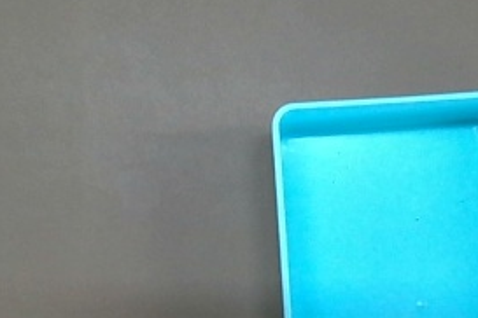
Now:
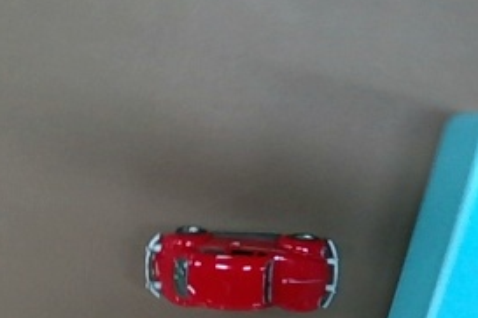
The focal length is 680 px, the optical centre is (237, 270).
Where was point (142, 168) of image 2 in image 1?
[77, 229]
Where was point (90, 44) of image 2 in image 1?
[19, 152]
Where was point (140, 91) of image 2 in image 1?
[62, 175]
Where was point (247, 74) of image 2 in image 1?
[133, 143]
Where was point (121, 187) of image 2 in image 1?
[65, 247]
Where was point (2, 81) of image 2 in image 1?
out of view
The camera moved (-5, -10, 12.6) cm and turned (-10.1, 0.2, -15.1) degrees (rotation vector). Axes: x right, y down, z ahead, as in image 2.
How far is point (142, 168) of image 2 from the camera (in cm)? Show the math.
Match in image 1: (77, 229)
Lens distortion: small
With the camera's turn undone = (77, 229) rotated by (10.1, -0.2, 15.1) degrees = (102, 65)
Parallax in y = 65 - 168 = -103 px
Pixels from centre = 65 - 270 = -205 px
Depth = (focal length * move down - pixels from centre * move ahead) / parallax = (680 * (-10) - (-205) * 12.6) / (-103) = (-6800 - (-2583)) / (-103) = -4217 / (-103) = 40.9 cm
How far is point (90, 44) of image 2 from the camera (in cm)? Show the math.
Match in image 1: (19, 152)
Lens distortion: small
With the camera's turn undone = (19, 152) rotated by (10.1, -0.2, 15.1) degrees = (61, -33)
Parallax in y = -33 - 44 = -77 px
Pixels from centre = -33 - 270 = -303 px
Depth = (focal length * move down - pixels from centre * move ahead) / parallax = (680 * (-10) - (-303) * 12.6) / (-77) = (-6800 - (-3817.8)) / (-77) = -2982.2 / (-77) = 38.7 cm
